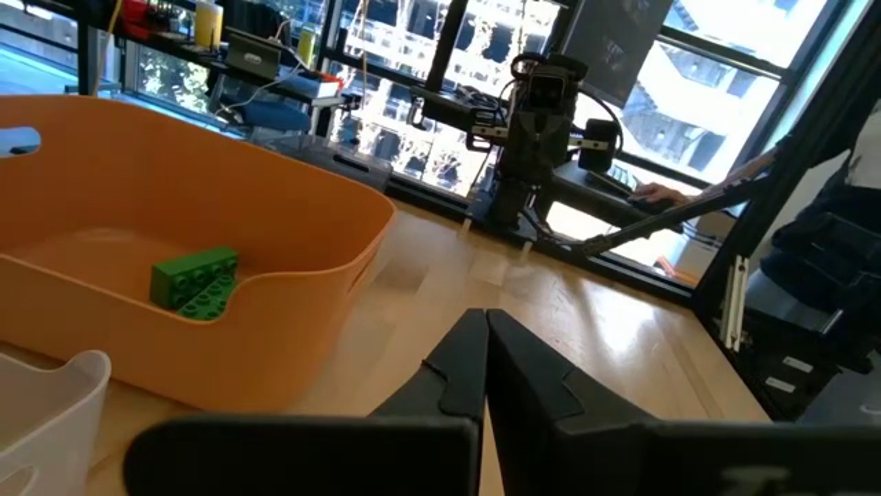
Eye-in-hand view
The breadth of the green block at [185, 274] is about 0.03 meters.
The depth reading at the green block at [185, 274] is 0.34 meters.
